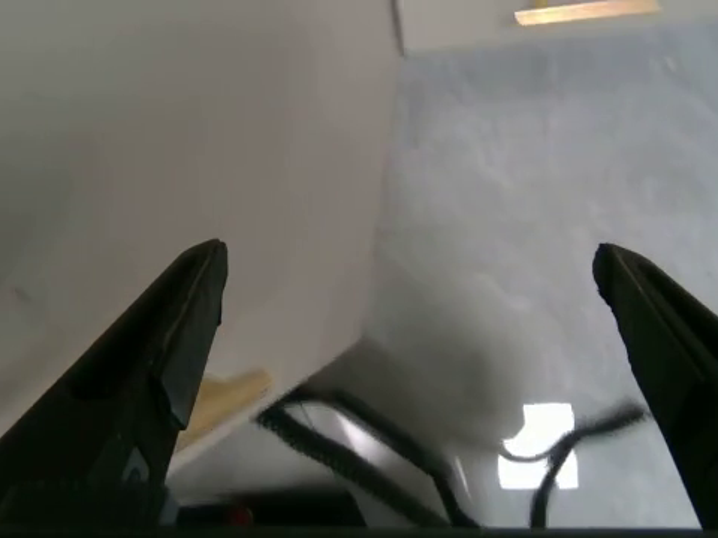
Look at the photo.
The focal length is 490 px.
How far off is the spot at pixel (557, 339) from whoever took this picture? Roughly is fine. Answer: Around 75 centimetres.
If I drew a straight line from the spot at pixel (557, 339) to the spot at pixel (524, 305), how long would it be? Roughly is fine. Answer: It comes to 8 centimetres.
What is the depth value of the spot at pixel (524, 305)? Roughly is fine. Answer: That's 74 centimetres.
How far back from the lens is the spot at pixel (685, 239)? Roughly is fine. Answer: 72 centimetres or so.
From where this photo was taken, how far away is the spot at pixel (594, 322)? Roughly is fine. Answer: About 74 centimetres from the camera.
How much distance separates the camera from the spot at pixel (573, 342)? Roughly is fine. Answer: Around 75 centimetres.
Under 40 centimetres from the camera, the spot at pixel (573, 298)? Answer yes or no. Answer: no
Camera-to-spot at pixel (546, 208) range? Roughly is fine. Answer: Estimated at 75 centimetres.
